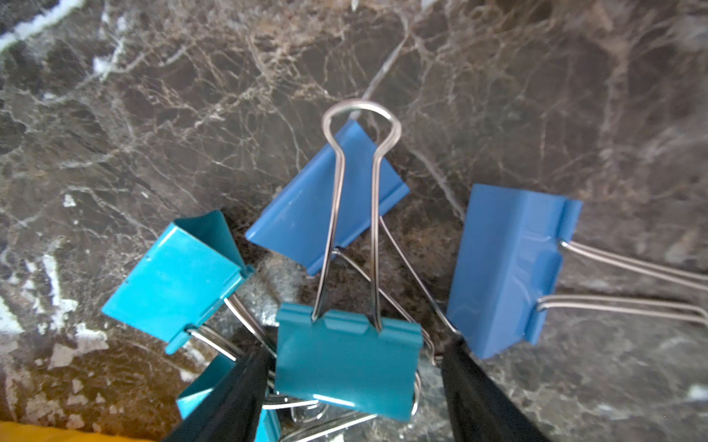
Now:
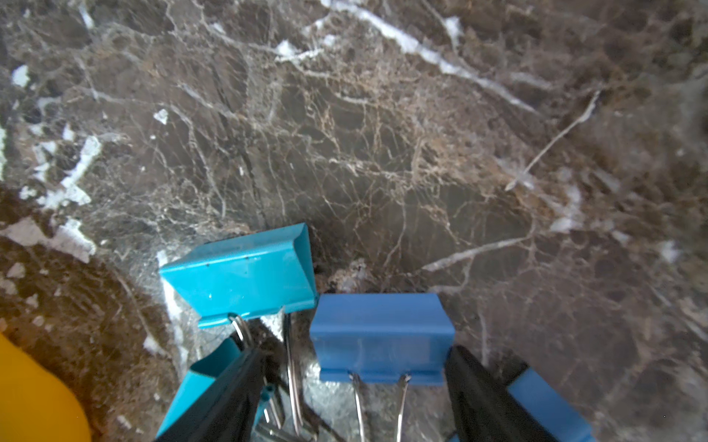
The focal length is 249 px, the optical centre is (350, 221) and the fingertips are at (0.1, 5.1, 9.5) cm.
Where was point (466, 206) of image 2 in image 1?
[329, 60]
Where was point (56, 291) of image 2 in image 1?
[106, 382]
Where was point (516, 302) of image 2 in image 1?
[440, 109]
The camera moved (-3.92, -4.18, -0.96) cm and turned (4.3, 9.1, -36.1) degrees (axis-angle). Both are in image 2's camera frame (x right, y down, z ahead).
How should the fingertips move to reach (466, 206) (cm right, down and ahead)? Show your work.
In image 1: (329, 60)
Lens distortion: small
With the camera's turn undone = (329, 60) rotated by (-4.3, -9.1, 36.1) degrees = (383, 91)
Disparity in y = 91 - 206 = -115 px
Pixels from centre = 91 - 221 = -130 px
Depth = (focal length * move down - pixels from centre * move ahead) / disparity = (249 * (-4.18) - (-130) * (-0.96)) / (-115) = (-1040.82 - 124.8) / (-115) = -1165.62 / (-115) = 10.1 cm
Right of the camera = (x - centre x) * depth / focal length = (466 - 350) * 10.1 / 249 = 4.7 cm
Down from the camera = (y - centre y) * depth / focal length = (206 - 221) * 10.1 / 249 = -0.6 cm
From the fingertips = (right, down, depth) - fingertips = (4.7, -0.6, 10.1) - (0.1, 5.1, 9.5) = (4.6, -5.7, 0.6) cm
Between the fingers? no
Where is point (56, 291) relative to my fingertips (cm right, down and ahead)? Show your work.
In image 1: (106, 382)
Lens distortion: small
With the camera's turn undone = (106, 382) rotated by (-4.3, -9.1, 36.1) degrees = (-70, 209)
Disparity in x = -70 - 56 = -126 px
Pixels from centre = -70 - 350 = -420 px
Depth = (focal length * move right - pixels from centre * move ahead) / disparity = (249 * (-3.92) - (-420) * (-0.96)) / (-126) = (-976.08 - 403.2) / (-126) = -1379.28 / (-126) = 10.9 cm
Right of the camera ≈ -13.0 cm
Down from the camera ≈ 2.9 cm
From the fingertips = (right, down, depth) - fingertips = (-13.0, 2.9, 10.9) - (0.1, 5.1, 9.5) = (-13.1, -2.2, 1.4) cm
Between the fingers? no
